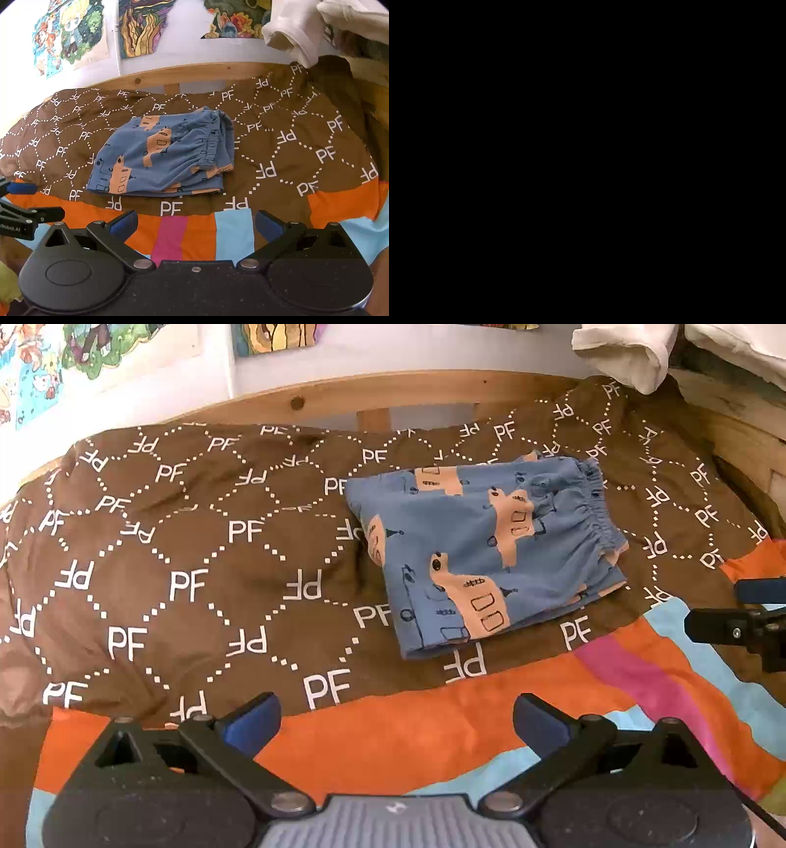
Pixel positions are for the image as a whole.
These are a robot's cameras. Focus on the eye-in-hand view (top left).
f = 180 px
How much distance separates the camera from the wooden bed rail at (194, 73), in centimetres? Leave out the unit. 48.4
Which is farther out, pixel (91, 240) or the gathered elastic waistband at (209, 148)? gathered elastic waistband at (209, 148)
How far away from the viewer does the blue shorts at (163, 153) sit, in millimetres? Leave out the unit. 276
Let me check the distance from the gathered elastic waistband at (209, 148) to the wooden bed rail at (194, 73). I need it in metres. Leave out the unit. 0.334
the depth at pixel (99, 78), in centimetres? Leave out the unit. 57.1
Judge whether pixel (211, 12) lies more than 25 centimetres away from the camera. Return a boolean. True
